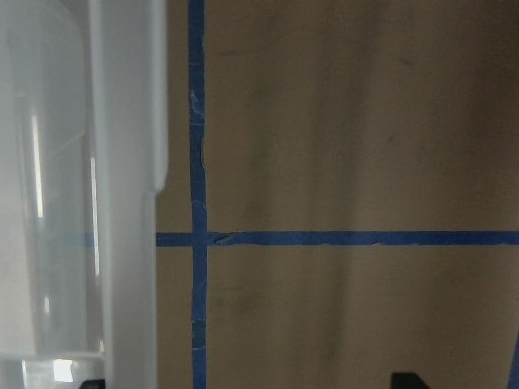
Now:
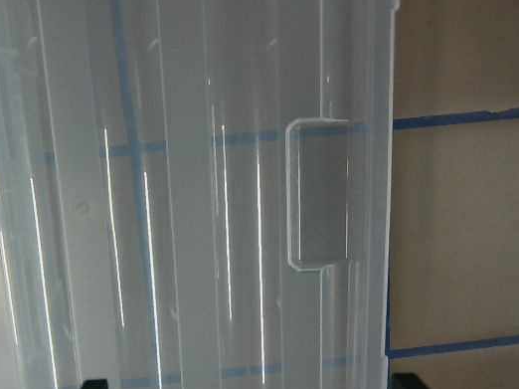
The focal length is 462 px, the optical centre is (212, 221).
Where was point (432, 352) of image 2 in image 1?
out of view
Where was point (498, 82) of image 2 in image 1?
out of view
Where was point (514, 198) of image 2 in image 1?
out of view
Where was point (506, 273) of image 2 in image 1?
out of view
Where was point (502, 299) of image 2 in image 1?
out of view
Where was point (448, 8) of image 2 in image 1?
out of view
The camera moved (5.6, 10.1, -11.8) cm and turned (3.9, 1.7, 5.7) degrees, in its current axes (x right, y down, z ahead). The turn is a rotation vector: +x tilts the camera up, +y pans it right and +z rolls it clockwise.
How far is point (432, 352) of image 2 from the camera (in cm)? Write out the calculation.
Same point in image 1: out of view, so can't triangulate
Depth: about 49.0 cm
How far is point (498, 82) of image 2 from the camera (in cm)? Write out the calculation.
Same point in image 1: out of view, so can't triangulate
Depth: about 43.5 cm
